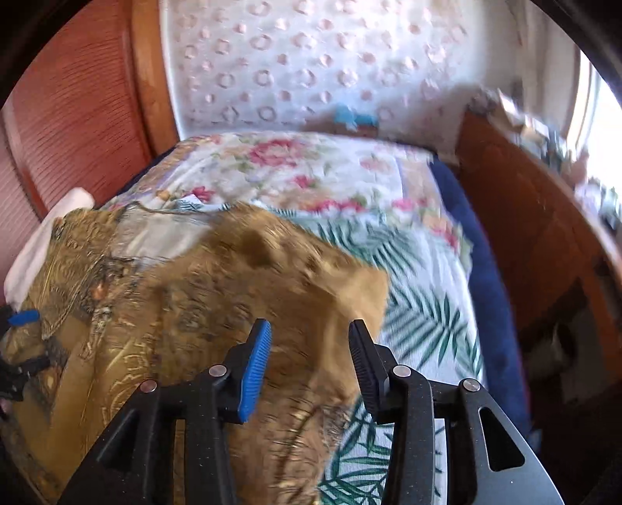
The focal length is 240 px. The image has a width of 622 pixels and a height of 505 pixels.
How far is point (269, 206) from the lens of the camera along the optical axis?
2.336 feet

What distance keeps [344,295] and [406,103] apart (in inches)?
72.92

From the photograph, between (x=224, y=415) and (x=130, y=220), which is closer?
(x=224, y=415)

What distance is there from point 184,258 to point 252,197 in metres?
0.57

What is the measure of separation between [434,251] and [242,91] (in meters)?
1.96

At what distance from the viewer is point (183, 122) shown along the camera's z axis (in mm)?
1708

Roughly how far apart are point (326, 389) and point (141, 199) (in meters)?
0.90

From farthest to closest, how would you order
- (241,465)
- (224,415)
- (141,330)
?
(141,330)
(241,465)
(224,415)

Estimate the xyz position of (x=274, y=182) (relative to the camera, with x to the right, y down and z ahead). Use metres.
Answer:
(-0.124, -0.294, 0.817)

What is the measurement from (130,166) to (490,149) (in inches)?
81.73

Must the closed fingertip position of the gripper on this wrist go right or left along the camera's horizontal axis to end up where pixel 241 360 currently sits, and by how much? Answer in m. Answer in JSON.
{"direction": "left", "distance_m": 0.026}

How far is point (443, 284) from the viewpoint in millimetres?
208

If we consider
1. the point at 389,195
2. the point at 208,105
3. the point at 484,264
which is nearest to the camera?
the point at 484,264

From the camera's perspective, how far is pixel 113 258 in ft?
0.74

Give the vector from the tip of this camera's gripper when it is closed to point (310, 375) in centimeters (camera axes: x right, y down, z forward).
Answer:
(-0.1, 3.3, 1.2)

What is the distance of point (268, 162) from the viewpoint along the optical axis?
0.93 meters

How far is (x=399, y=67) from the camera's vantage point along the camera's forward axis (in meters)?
1.18

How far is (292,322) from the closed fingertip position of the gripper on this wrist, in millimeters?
44

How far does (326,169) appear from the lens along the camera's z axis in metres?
0.90

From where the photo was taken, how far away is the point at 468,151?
1.35 m

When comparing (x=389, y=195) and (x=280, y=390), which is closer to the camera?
(x=280, y=390)

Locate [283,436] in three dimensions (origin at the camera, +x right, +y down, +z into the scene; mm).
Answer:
(-15, 99, 113)

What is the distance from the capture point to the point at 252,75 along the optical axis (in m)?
1.38

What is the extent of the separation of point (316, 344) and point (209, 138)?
1.33 metres

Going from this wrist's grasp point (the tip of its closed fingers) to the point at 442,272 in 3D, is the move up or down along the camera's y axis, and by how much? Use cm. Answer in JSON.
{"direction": "up", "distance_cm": 2.9}

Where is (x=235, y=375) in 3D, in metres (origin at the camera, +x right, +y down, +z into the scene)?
(-0.025, 0.038, 0.074)
